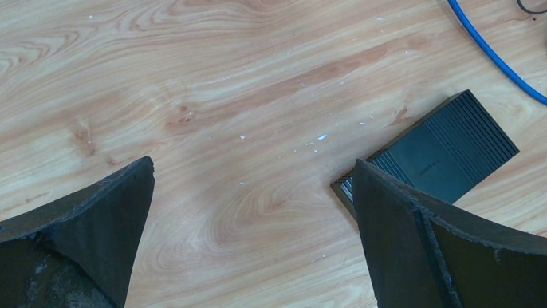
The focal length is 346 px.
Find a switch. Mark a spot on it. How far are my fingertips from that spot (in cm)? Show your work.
Where the fingertips would meet: pixel (251, 167), depth ≈ 14.9 cm
Switch: pixel (437, 152), depth ≈ 27.7 cm
Ahead = object depth − fingertip depth = 27.7 − 14.9 = 12.8 cm
Right of the fingertips ≈ 14.9 cm
Down from the fingertips ≈ 0.3 cm
Total distance = √(ahead² + right² + down²) = √(12.8² + 14.9² + 0.3²) = 19.6 cm
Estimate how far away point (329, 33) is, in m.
0.323
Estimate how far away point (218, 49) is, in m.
0.319
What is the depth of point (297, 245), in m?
0.288
